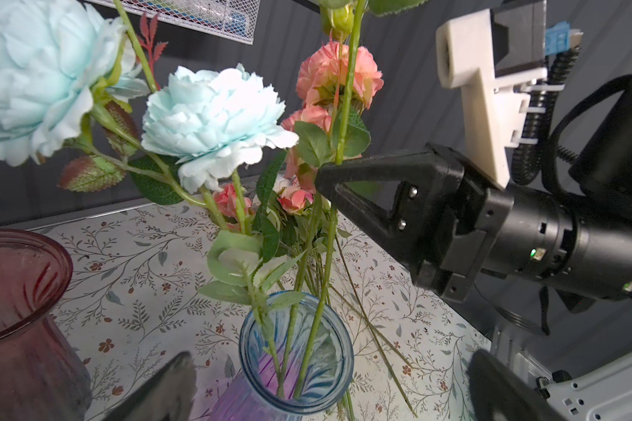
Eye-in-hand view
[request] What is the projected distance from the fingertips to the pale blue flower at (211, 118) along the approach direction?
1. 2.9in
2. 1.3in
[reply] 1
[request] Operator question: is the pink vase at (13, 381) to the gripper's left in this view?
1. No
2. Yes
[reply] 2
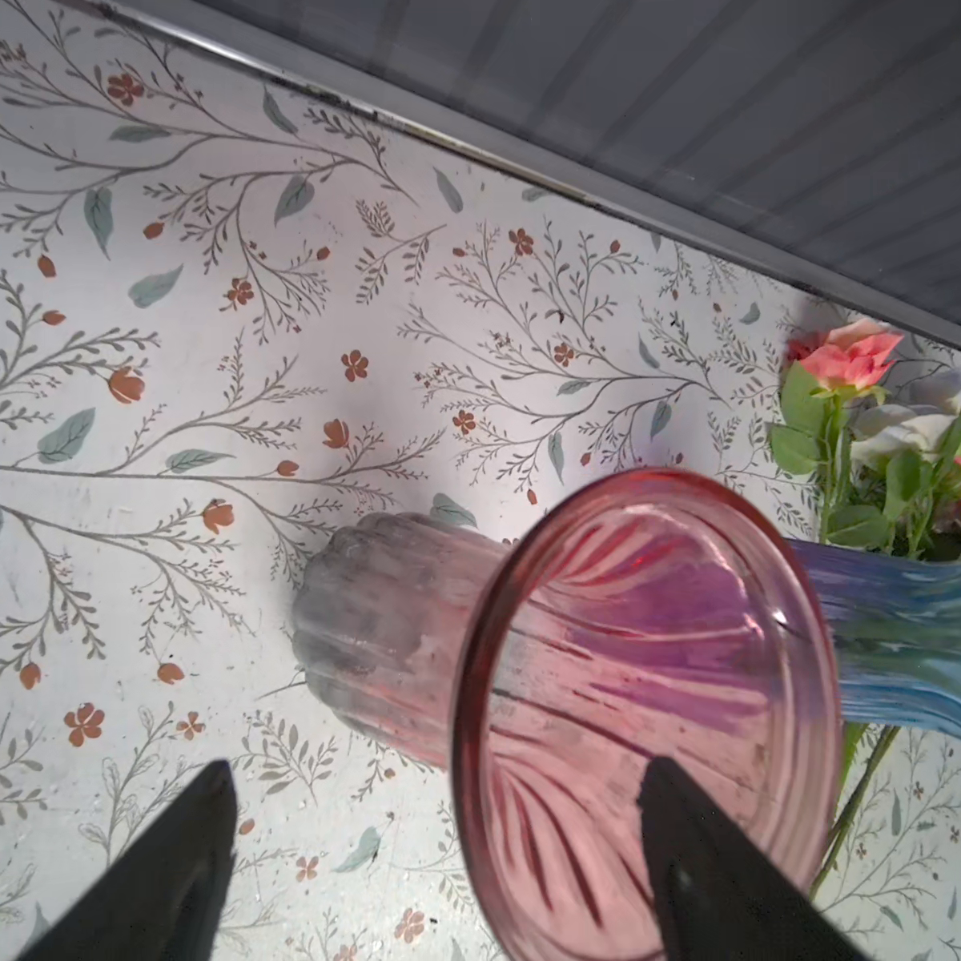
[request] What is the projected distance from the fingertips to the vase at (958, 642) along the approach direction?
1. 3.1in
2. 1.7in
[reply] 1
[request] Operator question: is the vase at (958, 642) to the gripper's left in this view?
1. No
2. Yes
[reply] 1
